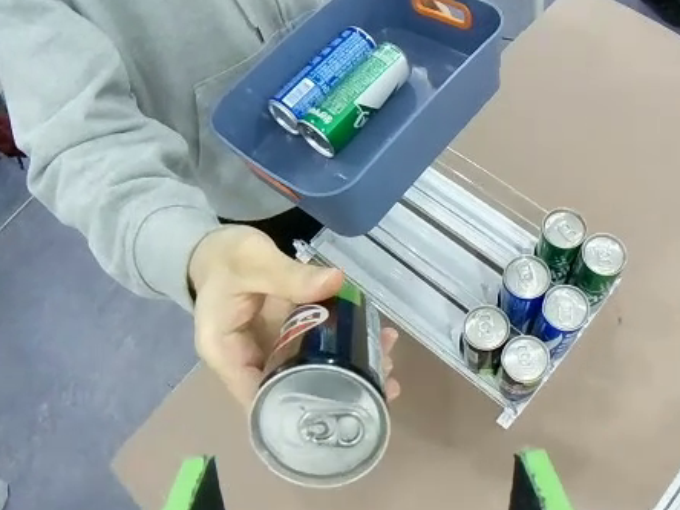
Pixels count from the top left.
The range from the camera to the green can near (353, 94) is 21.6 inches.
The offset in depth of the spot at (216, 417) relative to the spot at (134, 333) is -43.5 inches.
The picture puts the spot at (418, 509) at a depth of 24.3 inches.
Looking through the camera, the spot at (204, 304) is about 13.4 inches away.
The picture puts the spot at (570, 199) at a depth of 29.5 inches.
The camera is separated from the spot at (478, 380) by 26.0 inches.
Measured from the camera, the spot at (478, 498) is 24.0 inches away.
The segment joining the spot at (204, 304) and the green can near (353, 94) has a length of 11.8 inches.
